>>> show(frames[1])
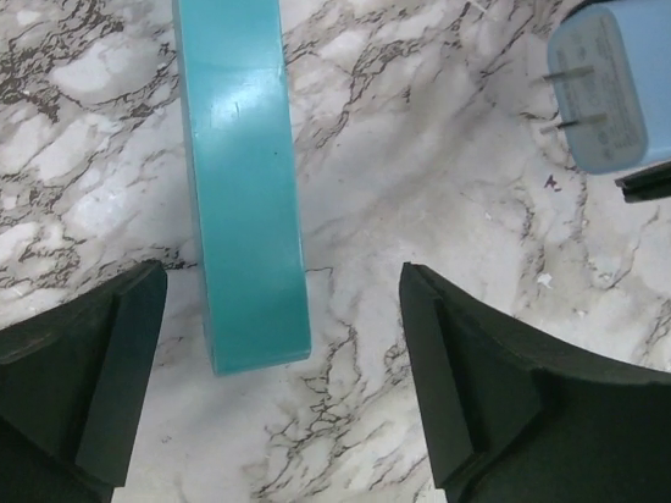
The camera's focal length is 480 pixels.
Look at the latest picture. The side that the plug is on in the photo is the right.
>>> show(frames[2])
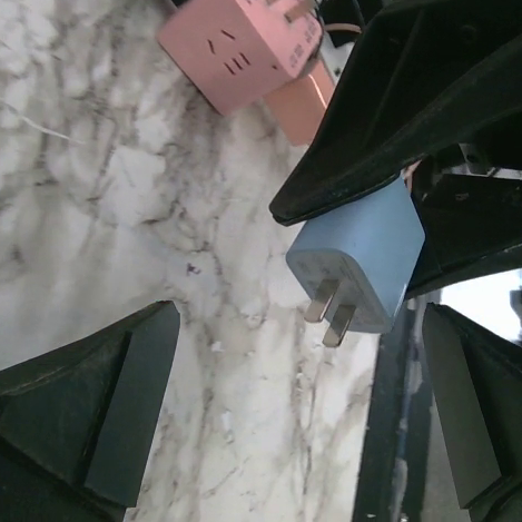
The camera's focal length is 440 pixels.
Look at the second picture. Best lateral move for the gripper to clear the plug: left.
